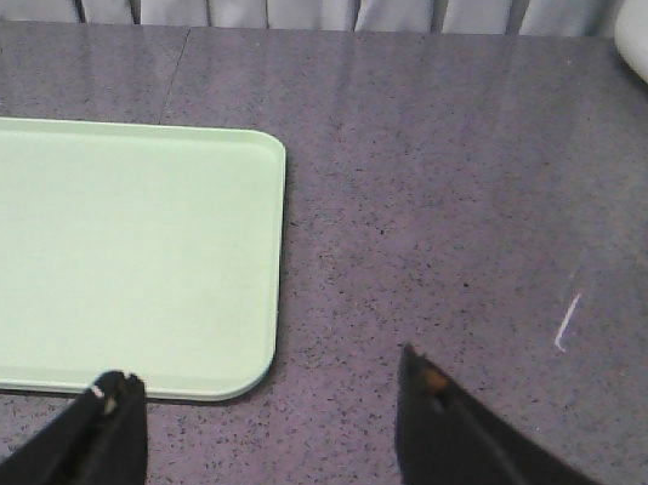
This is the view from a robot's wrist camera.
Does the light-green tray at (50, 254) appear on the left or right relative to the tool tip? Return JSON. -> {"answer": "left"}
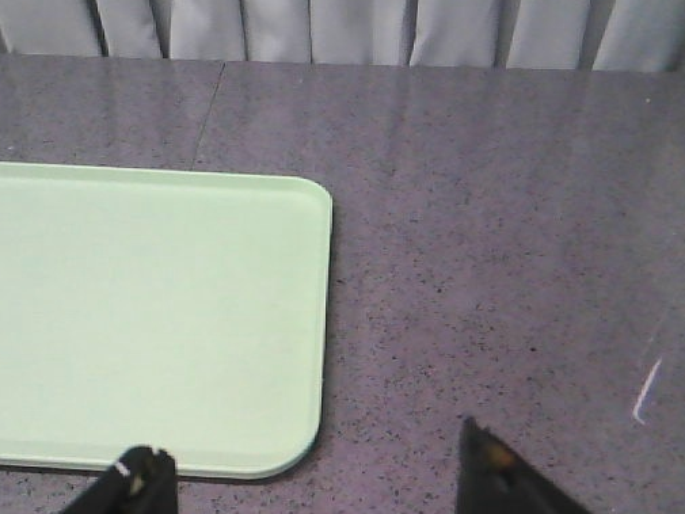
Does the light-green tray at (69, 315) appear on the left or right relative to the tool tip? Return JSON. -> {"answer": "left"}
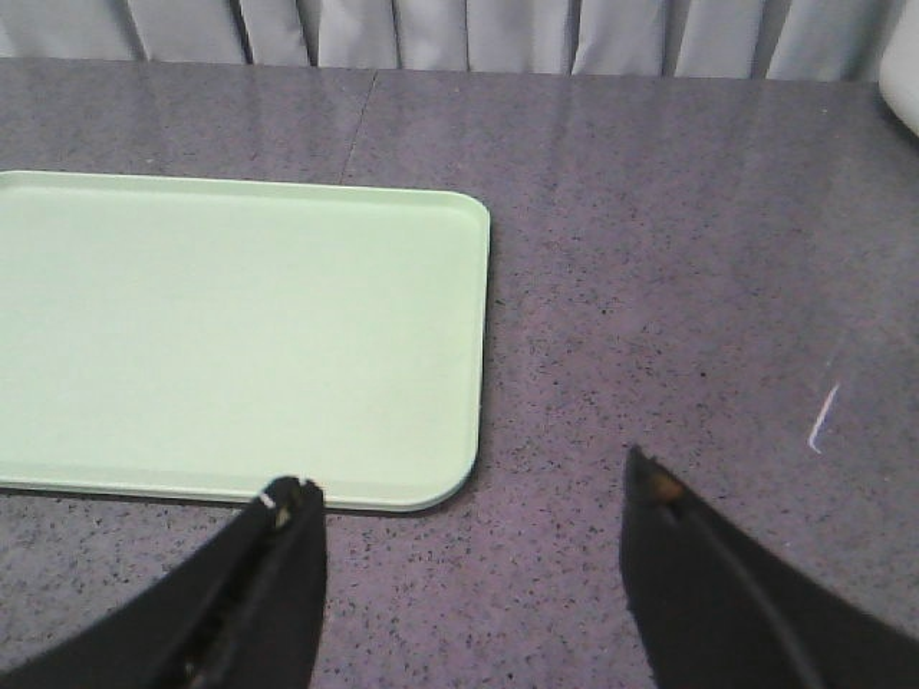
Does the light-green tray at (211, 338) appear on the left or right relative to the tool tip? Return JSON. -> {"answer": "left"}
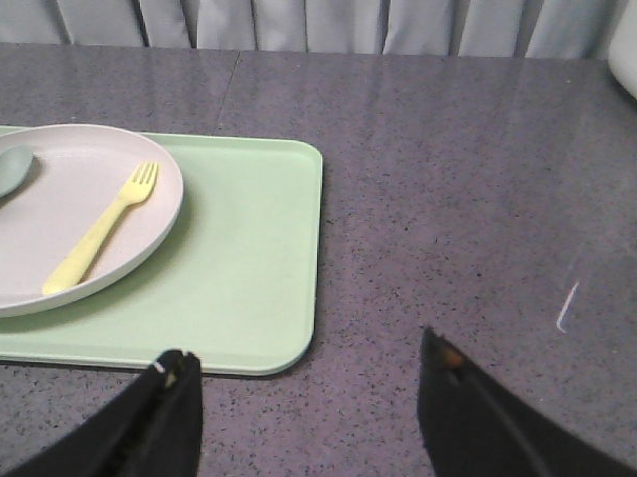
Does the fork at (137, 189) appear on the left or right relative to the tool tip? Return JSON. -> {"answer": "left"}
